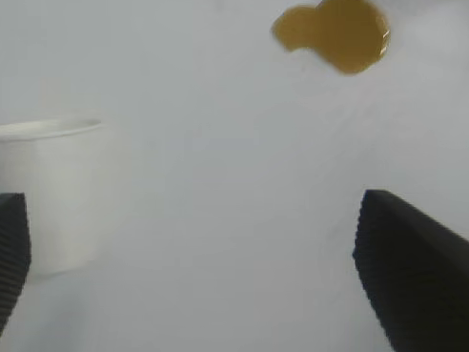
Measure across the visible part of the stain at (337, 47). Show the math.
Actual size ≈ 5.2 cm
Endpoints: (320, 2), (347, 73)
Apparent size = √((347 − 320)² + (73 − 2)²) = 76 px
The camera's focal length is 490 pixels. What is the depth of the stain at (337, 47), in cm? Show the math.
Depth = focal length × actual size ÷ apparent size = 490 × 5.2 ÷ 76 = 33.5 cm
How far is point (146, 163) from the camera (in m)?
0.333
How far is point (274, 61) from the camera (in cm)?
33.8
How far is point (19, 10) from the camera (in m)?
0.317
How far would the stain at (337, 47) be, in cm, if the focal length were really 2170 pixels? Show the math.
Depth = focal length × actual size ÷ apparent size = 2170 × 5.2 ÷ 76 = 148.5 cm
